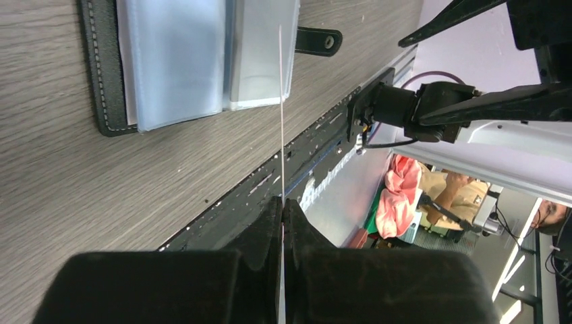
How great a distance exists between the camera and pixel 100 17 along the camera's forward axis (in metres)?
0.122

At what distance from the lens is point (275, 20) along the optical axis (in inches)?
7.75

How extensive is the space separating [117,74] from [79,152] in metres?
0.041

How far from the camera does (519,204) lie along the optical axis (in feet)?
2.698

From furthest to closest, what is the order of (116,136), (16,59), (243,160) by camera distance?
1. (243,160)
2. (116,136)
3. (16,59)

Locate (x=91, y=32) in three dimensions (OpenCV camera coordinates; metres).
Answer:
(-0.082, -0.055, 0.122)

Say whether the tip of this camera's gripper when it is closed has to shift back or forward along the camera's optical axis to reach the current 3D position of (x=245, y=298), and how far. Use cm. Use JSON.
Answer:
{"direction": "back", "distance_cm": 10.6}

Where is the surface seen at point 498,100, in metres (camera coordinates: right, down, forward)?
(0.140, -0.042, 0.189)

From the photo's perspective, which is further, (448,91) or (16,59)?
(448,91)

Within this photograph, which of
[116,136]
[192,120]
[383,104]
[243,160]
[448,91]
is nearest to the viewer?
[116,136]

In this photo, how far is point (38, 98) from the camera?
0.385 feet

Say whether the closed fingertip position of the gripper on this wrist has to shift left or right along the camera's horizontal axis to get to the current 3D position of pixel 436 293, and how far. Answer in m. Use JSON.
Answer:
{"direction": "right", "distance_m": 0.018}

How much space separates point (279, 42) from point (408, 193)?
2.662 feet

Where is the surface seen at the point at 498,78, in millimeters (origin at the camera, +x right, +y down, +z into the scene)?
(481, -193, 652)

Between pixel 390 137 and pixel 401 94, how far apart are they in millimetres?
249

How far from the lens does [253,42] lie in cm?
18.8

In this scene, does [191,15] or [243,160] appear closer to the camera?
[191,15]

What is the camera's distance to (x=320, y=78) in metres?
0.325

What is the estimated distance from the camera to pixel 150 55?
0.448ft

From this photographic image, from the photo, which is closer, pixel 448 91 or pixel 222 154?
pixel 222 154

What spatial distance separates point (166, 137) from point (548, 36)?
25.0cm

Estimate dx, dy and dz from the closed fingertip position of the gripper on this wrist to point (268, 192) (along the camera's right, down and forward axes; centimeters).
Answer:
(-1.6, 1.2, 15.7)

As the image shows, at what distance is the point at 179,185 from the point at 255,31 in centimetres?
11.4

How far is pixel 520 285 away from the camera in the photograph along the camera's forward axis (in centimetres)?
379.4

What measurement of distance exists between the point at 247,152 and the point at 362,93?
0.877 feet

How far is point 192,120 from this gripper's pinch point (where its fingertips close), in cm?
7.3

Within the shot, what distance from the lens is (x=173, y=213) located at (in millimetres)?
203
